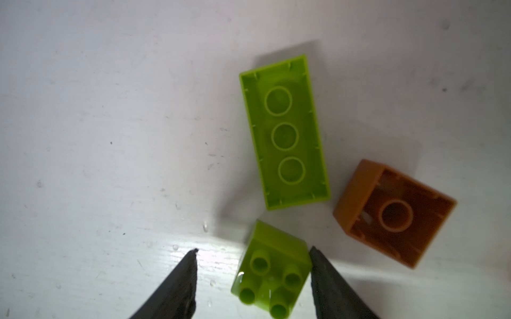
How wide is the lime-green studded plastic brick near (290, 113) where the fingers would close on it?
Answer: 3.1 centimeters.
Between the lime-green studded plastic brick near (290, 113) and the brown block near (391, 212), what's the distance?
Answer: 6.2 centimeters.
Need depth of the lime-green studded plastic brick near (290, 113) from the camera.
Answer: 8.8 centimeters.
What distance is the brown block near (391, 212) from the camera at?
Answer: 8.1 centimeters.
